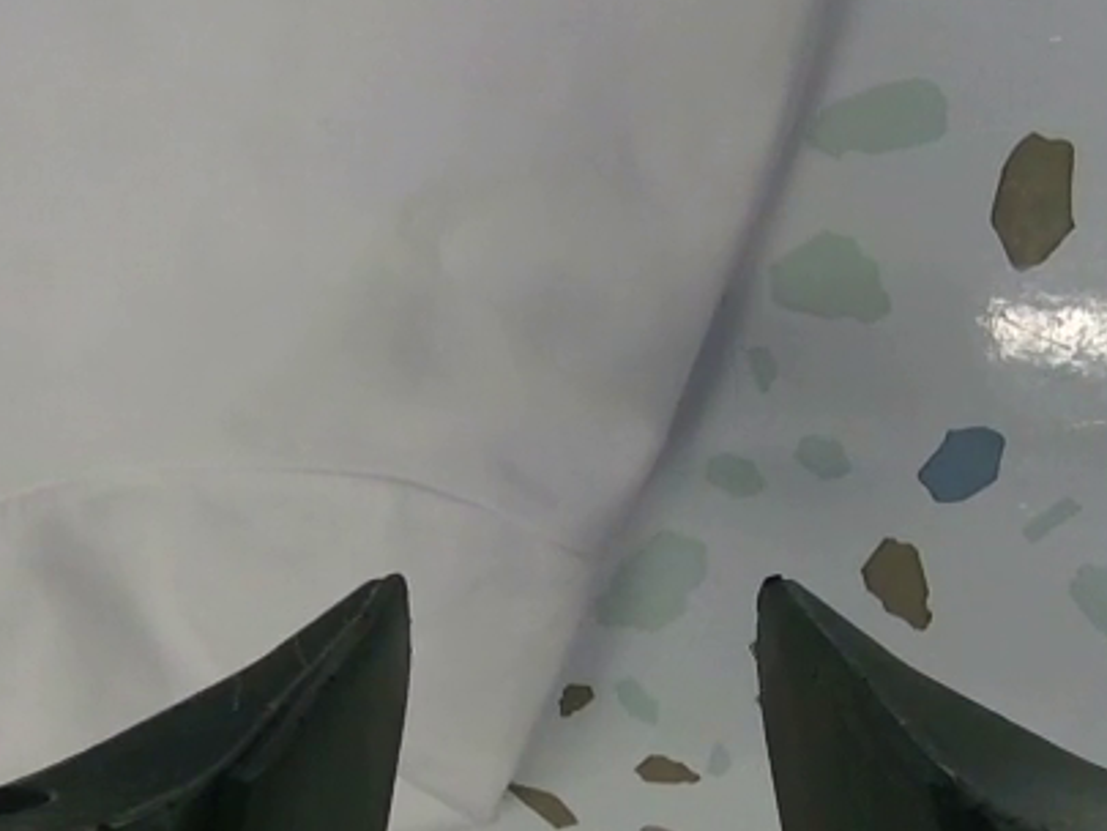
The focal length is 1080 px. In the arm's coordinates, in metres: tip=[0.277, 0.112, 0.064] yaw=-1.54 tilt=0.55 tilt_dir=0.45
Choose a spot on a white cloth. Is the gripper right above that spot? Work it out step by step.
White cloth: at (225, 200)
Spot straight below the gripper: (658, 464)
Error right in the image ≈ -0.082 m
Error up in the image ≈ 0.047 m
Image right, in the arm's axes = (cos(yaw), sin(yaw)) = (cos(-1.54), sin(-1.54)) = (0.031, -1.000)
Image up, in the arm's axes = (-sin(yaw), cos(yaw)) = (1.000, 0.031)
Move = error right × image right + error up × image up = -0.082 × (0.031, -1.000) + 0.047 × (1.000, 0.031) = (0.044, 0.083) m
Goal = tip + move = (0.277, 0.112) + (0.044, 0.083) = (0.321, 0.195) m
Distance to move = √(0.044² + 0.083²) = 0.094 m
Lined up (within 0.02 m)? 0.094 ≥ 0.02, so no
